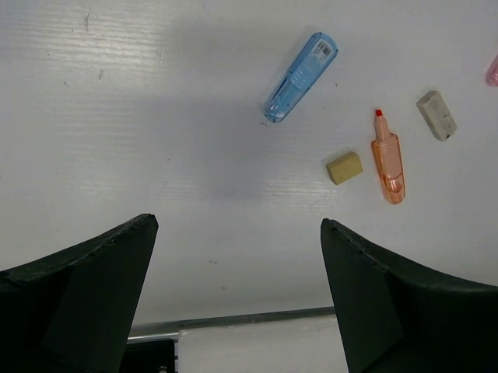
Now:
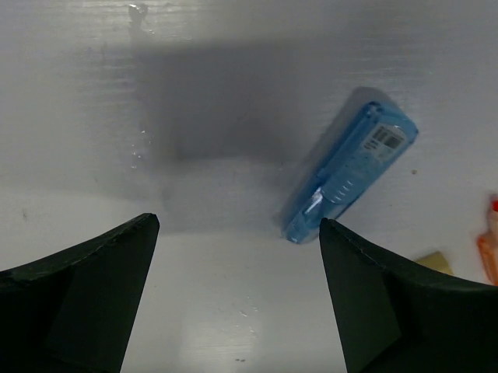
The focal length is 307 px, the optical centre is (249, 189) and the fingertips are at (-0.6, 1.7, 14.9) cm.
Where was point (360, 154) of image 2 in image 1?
[311, 56]
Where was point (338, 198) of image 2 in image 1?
[299, 85]
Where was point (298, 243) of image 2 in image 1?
[275, 121]
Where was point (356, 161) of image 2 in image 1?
[309, 60]
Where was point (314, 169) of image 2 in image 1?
[284, 72]
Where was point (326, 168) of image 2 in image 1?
[293, 66]
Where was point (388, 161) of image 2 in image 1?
[324, 64]
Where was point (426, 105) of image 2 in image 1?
[343, 37]
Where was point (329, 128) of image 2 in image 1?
[291, 52]
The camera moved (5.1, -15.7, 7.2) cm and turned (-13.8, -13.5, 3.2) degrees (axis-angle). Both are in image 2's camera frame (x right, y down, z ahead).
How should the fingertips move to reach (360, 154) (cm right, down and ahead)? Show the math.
Same point in image 1: (311, 56)
Lens distortion: small
Corrected for the turn = (311, 56) rotated by (13.8, 13.5, -3.2) degrees = (397, -69)
Disparity in y = -69 - 154 = -223 px
Pixels from centre = -69 - 189 = -258 px
Depth = (focal length * move down - pixels from centre * move ahead) / disparity = (307 * (-15.7) - (-258) * 7.2) / (-223) = (-4819.9 - (-1857.6)) / (-223) = -2962.3 / (-223) = 13.3 cm
Right of the camera = (x - centre x) * depth / focal length = (360 - 249) * 13.3 / 307 = 4.8 cm
Down from the camera = (y - centre y) * depth / focal length = (154 - 189) * 13.3 / 307 = -1.5 cm
From the fingertips = (right, down, depth) - fingertips = (4.8, -1.5, 13.3) - (-0.6, 1.7, 14.9) = (5.4, -3.2, -1.6) cm
Between the fingers? no
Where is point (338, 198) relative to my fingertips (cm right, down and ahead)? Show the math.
Same point in image 1: (299, 85)
Lens distortion: small
Corrected for the turn = (299, 85) rotated by (13.8, 13.5, -3.2) degrees = (381, -25)
Disparity in y = -25 - 198 = -223 px
Pixels from centre = -25 - 189 = -214 px
Depth = (focal length * move down - pixels from centre * move ahead) / disparity = (307 * (-15.7) - (-214) * 7.2) / (-223) = (-4819.9 - (-1540.8)) / (-223) = -3279.1 / (-223) = 14.7 cm
Right of the camera = (x - centre x) * depth / focal length = (338 - 249) * 14.7 / 307 = 4.3 cm
Down from the camera = (y - centre y) * depth / focal length = (198 - 189) * 14.7 / 307 = 0.4 cm
From the fingertips = (right, down, depth) - fingertips = (4.3, 0.4, 14.7) - (-0.6, 1.7, 14.9) = (4.9, -1.3, -0.2) cm
Between the fingers? maybe
